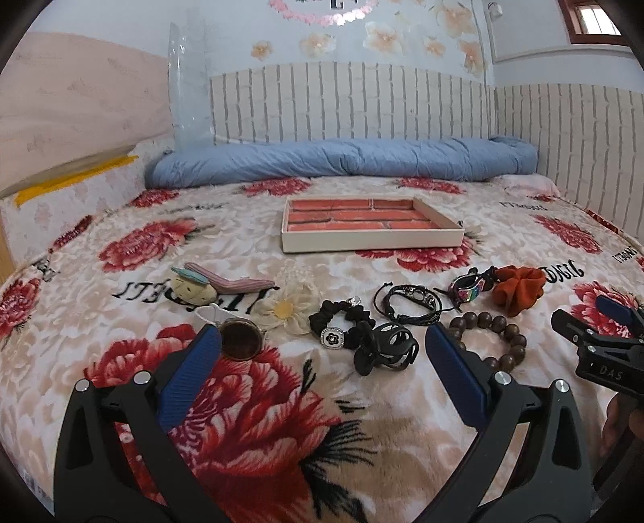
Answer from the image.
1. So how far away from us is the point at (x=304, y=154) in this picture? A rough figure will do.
96 cm.
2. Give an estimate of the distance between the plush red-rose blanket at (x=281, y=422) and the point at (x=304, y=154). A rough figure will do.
97 cm.
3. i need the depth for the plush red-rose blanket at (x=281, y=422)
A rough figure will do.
15 cm.
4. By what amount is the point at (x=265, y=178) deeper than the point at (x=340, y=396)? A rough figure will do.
80 cm.
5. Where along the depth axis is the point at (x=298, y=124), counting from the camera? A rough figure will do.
127 cm.
